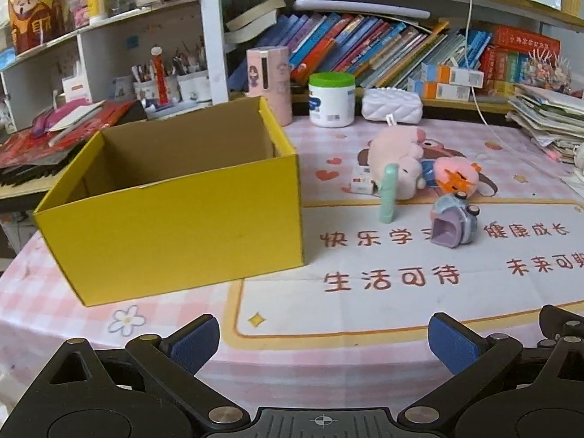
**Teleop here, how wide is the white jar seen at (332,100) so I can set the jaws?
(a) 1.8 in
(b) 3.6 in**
b

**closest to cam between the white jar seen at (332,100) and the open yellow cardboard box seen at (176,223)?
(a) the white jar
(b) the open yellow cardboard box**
b

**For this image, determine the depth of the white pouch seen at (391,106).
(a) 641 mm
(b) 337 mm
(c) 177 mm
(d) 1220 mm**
a

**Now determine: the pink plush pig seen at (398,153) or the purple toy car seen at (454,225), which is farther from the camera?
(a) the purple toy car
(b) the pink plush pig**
b

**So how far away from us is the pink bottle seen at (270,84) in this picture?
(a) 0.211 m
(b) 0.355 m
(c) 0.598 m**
c

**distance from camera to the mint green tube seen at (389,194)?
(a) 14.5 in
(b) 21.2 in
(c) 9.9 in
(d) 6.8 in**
a

